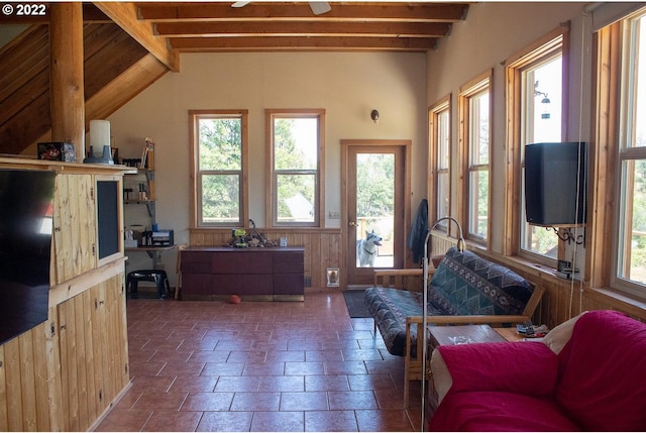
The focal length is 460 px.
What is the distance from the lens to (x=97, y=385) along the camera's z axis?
113 inches

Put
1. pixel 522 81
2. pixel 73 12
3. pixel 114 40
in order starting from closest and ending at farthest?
pixel 73 12
pixel 522 81
pixel 114 40

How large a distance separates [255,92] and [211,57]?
77cm

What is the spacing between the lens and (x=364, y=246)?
6.62m

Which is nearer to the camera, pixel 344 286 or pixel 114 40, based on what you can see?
pixel 114 40

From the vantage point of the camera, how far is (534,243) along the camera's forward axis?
3.66 meters

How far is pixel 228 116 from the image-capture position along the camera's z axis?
6.41 m

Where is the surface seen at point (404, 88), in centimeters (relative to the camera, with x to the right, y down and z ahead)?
(113, -178, 641)

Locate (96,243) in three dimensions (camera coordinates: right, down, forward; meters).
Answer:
(-1.40, 0.17, 2.85)

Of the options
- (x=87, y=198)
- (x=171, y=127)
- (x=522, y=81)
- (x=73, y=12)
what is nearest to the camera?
(x=87, y=198)

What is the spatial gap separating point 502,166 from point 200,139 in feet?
13.7

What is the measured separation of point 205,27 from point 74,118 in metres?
2.71

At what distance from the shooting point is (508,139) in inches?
152

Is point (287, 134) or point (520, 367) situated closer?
point (520, 367)

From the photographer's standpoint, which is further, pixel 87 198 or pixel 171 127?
pixel 171 127

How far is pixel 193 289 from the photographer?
235 inches

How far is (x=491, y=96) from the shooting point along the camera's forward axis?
419 centimetres

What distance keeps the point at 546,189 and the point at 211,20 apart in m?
3.86

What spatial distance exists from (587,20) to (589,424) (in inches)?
88.1

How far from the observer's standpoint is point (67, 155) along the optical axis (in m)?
2.73

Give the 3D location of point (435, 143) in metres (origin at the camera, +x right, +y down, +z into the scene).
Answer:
(1.52, -0.98, 6.23)

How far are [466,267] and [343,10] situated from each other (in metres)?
3.01

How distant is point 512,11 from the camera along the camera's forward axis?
3.76m
